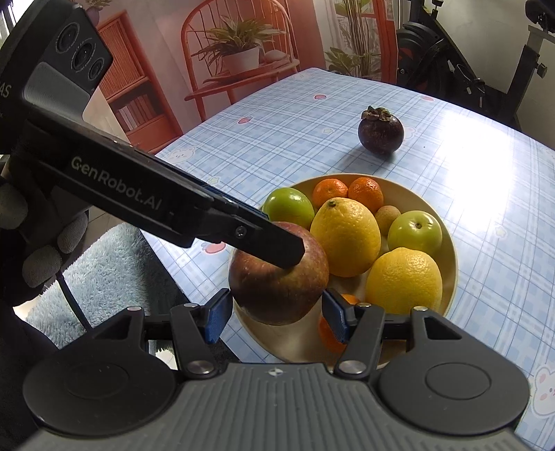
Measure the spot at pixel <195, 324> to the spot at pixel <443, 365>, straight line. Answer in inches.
Roughly 3.0 inches.
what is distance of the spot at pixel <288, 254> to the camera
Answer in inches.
Approximately 4.9 inches.
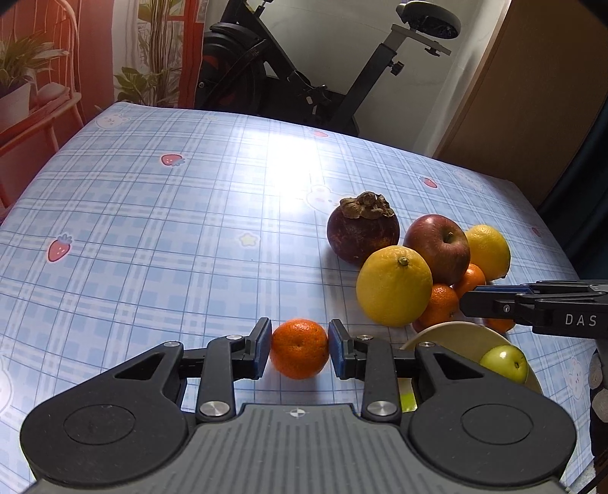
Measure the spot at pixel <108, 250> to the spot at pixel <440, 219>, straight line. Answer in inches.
Roughly 11.1 inches.
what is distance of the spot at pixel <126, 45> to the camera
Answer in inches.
Approximately 20.4 inches.
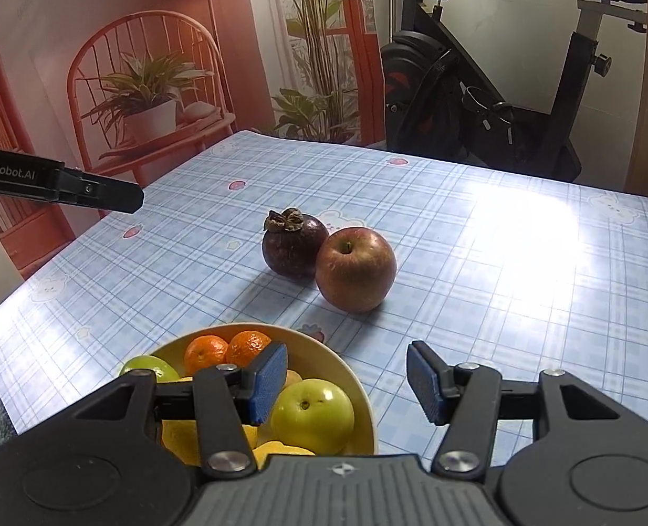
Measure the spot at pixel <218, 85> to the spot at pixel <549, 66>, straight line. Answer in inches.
Roughly 40.7 inches.
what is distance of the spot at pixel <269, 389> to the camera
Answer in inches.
Approximately 4.2 inches.
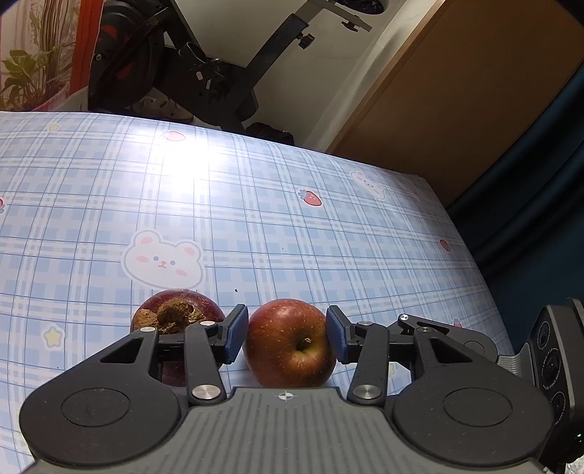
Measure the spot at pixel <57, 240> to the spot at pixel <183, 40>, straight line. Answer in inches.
Roughly 32.5 inches.
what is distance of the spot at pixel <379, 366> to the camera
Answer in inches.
Approximately 2.8 inches.
